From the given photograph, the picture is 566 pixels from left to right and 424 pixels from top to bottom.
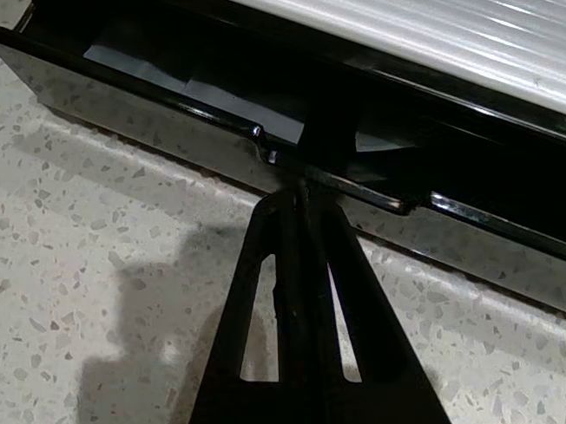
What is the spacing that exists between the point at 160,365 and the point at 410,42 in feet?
0.405

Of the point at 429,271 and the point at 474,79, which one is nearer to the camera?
the point at 474,79

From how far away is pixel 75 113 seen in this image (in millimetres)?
188

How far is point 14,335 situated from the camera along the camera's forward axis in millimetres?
184

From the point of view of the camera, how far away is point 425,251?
176mm

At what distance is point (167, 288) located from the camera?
0.621 ft

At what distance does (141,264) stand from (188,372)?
1.58 inches

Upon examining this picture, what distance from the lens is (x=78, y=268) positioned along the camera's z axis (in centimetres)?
19.1

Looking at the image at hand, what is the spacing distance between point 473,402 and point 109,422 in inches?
4.58

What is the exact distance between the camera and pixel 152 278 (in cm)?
19.0

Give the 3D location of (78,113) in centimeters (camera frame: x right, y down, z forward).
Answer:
(-6.9, -3.3, 18.7)

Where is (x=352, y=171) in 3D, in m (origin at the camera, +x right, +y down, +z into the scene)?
(0.019, -0.011, 0.161)

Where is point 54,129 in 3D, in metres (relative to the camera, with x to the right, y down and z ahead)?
(-0.086, -0.031, 0.207)

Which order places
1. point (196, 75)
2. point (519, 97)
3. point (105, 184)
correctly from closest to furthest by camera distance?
1. point (519, 97)
2. point (196, 75)
3. point (105, 184)

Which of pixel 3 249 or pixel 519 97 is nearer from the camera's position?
pixel 519 97

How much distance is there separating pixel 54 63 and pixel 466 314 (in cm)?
14.8

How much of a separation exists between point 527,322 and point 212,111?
0.402ft

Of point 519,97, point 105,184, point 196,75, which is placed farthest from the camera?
point 105,184

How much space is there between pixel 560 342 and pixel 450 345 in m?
0.035

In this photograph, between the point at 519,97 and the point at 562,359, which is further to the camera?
the point at 562,359

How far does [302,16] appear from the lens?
141 millimetres

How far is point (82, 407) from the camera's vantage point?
0.178 m

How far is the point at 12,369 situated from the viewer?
181mm
